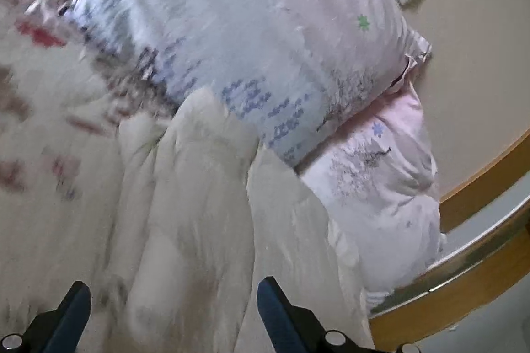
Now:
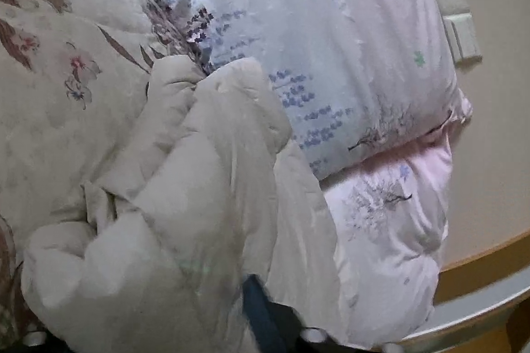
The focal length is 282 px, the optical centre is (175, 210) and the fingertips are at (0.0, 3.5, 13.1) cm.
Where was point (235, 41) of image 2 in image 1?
[185, 68]
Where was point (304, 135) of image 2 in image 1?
[272, 131]
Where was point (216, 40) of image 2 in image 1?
[167, 74]
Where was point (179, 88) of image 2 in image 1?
[146, 153]
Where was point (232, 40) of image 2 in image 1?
[182, 68]
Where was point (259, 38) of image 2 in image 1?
[205, 58]
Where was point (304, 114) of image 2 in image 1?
[266, 113]
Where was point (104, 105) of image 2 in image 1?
[92, 195]
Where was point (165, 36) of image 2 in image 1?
[121, 88]
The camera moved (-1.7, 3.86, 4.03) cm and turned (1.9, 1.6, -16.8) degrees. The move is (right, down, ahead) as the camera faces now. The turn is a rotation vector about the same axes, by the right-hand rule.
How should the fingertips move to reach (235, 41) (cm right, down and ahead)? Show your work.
Match in image 1: (185, 68)
Lens distortion: too large to triangulate
Depth by eye ~ 26.1 cm
Right of the camera ~ 6.5 cm
Down from the camera ~ -18.3 cm
From the fingertips = (right, down, depth) - fingertips = (6.5, -18.3, 26.1) - (0.0, 3.5, 13.1) = (6.5, -21.8, 13.0) cm
Between the fingers? no
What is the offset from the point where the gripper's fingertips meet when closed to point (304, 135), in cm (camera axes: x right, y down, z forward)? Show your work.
Match in image 1: (272, 131)
Lens distortion: too large to triangulate
Depth by eye ~ 30.5 cm
Right of the camera ~ 15.5 cm
Down from the camera ~ -9.0 cm
From the fingertips = (right, down, depth) - fingertips = (15.5, -9.0, 30.5) - (0.0, 3.5, 13.1) = (15.5, -12.5, 17.4) cm
Between the fingers? no
